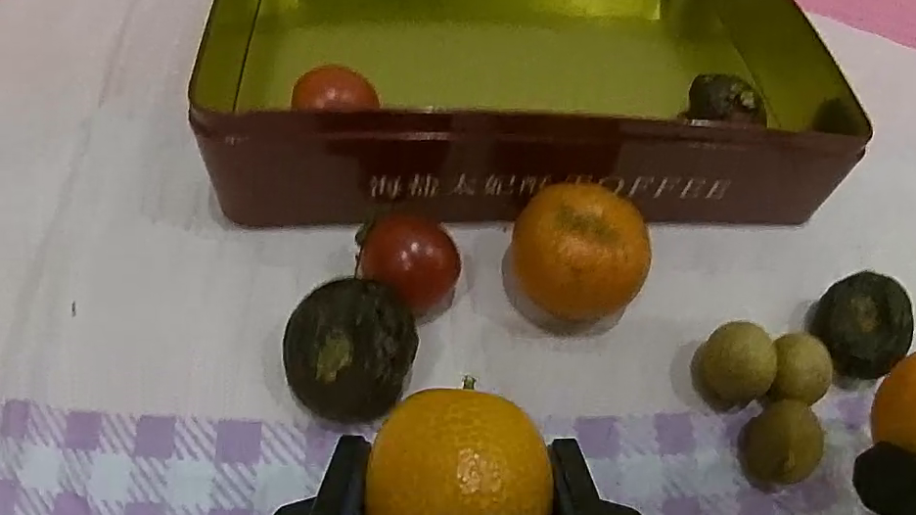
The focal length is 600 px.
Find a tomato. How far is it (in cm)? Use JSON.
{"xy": [405, 250], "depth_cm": 16.4}
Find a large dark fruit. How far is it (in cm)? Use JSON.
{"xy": [351, 338], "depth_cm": 14.9}
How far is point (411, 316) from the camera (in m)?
0.15
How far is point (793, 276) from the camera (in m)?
0.20
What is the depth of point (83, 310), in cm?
16.9
